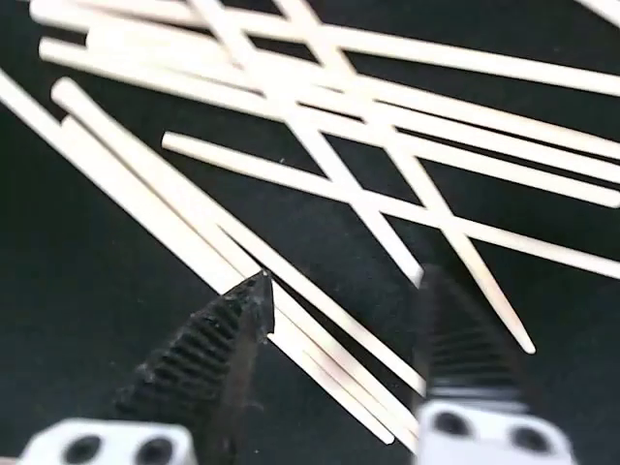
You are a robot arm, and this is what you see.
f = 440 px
1. What's the camera depth reading for point x=286, y=140 (cm)?
The distance from the camera to point x=286, y=140 is 14.8 cm.
2. Point x=583, y=344 — depth (cm)?
In camera coordinates, point x=583, y=344 has a depth of 18.1 cm.
3. Say the depth of point x=328, y=439. Answer in cm.
The camera is separated from point x=328, y=439 by 18.8 cm.
4. Between point x=114, y=63 and point x=534, y=191, what's closest to the camera?
In this photo, of point x=114, y=63 and point x=534, y=191, the one closer to the camera is point x=114, y=63.
5. Check whether the distance from the camera to point x=32, y=135 exceeds 8 cm.
Yes
